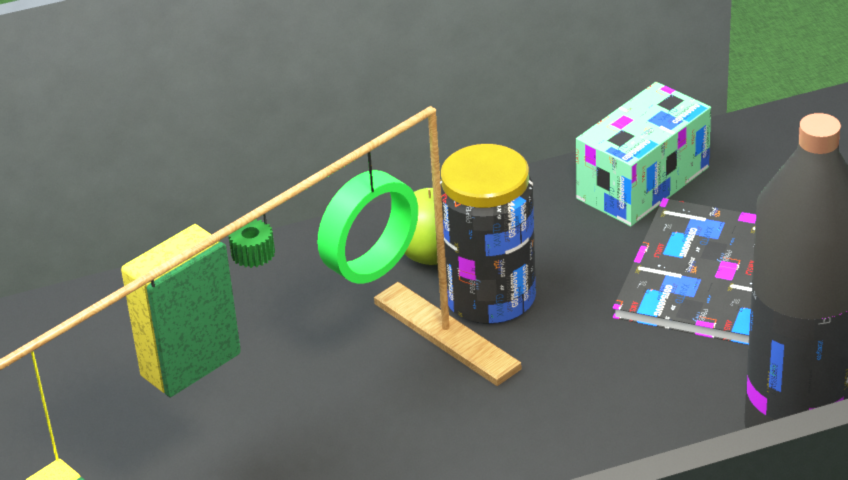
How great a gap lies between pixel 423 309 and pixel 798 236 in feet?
1.375

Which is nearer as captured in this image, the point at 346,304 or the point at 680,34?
the point at 346,304

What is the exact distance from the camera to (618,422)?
5.848 ft

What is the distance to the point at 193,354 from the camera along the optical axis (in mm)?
1647

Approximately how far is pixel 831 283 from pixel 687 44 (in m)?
0.897

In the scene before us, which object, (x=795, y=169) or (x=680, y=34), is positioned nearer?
(x=795, y=169)

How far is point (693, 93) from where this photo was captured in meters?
2.523

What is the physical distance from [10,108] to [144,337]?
66.6cm

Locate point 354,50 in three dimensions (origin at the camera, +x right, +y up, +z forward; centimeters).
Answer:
(-7.7, 21.0, 232.1)

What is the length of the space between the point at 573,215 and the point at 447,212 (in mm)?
219

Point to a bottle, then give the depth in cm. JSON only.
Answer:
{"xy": [800, 281], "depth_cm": 161.7}

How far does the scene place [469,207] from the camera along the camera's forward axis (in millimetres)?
1808

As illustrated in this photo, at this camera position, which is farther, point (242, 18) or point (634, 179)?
point (242, 18)

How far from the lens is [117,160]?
2.303 m

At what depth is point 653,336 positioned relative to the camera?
1.865m

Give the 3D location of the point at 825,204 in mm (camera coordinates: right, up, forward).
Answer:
(304, 27, 1584)

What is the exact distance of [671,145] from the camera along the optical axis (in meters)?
1.980

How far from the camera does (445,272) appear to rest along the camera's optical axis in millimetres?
1828

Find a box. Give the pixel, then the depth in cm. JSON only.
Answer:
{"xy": [643, 153], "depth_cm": 195.3}
